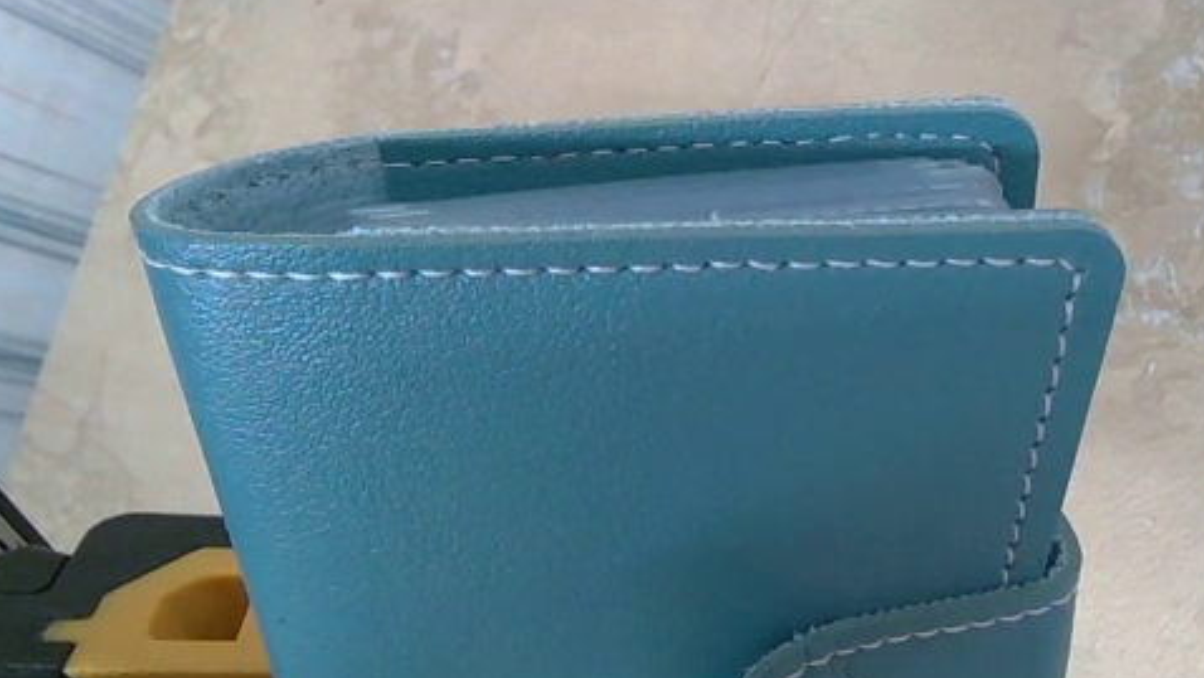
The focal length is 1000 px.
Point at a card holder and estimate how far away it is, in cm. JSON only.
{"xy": [560, 480], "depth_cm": 8.2}
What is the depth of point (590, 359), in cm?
7.6
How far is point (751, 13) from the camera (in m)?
0.34
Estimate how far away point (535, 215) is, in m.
0.08
